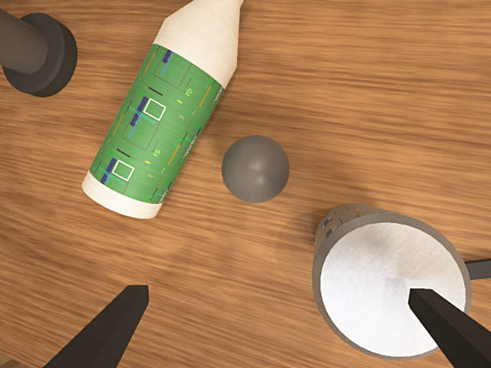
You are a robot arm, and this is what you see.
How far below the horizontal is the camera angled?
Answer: roughly 75 degrees
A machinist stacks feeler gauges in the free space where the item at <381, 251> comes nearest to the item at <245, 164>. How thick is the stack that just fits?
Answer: roughly 4.0 cm
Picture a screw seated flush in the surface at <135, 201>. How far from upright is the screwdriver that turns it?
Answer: roughly 51 degrees
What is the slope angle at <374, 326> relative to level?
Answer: roughly 0 degrees
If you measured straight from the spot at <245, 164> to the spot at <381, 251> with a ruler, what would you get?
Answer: roughly 11.2 cm
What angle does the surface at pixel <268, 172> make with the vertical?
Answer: roughly 56 degrees
